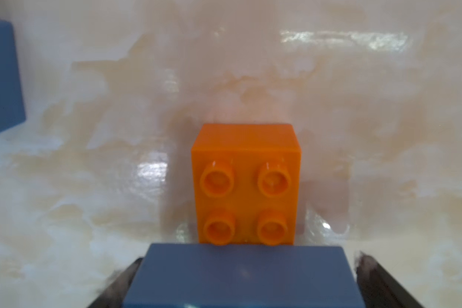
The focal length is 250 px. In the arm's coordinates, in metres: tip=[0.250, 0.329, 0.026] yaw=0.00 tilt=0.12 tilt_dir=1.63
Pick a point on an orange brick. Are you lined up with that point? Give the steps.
Orange brick: pixel (245, 157)
Where the gripper would land: (249, 246)
Error right in the picture ~ -0.002 m
Error up in the picture ~ 0.050 m
Picture right, in the arm's axes = (cos(yaw), sin(yaw)) = (cos(0.00), sin(0.00)) = (1.000, 0.000)
Picture up, in the arm's axes = (-sin(yaw), cos(yaw)) = (0.000, 1.000)
Move = error right * picture right + error up * picture up = -0.002 * (1.000, 0.000) + 0.050 * (0.000, 1.000) = (-0.002, 0.050) m
Target = tip + move = (0.250, 0.329) + (-0.002, 0.050) = (0.248, 0.379) m
Length of the move = sqrt((-0.002)**2 + 0.050**2) = 0.050 m
Lined up (within 0.02 m)? 0.050 >= 0.02, so no
